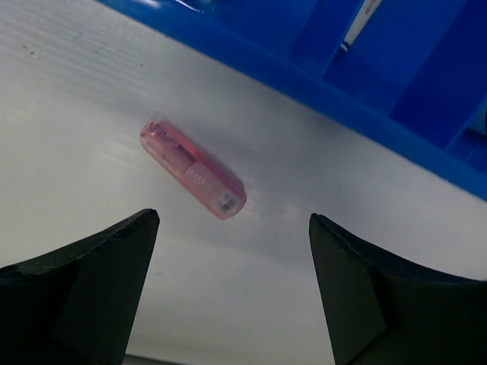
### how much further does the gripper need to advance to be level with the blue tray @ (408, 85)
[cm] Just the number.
9.4

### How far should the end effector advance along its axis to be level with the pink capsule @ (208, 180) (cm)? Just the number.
4.9

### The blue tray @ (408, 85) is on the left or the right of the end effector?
right

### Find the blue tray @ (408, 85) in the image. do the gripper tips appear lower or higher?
Lower

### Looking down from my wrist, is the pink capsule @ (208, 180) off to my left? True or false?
True

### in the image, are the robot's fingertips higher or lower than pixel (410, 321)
Higher

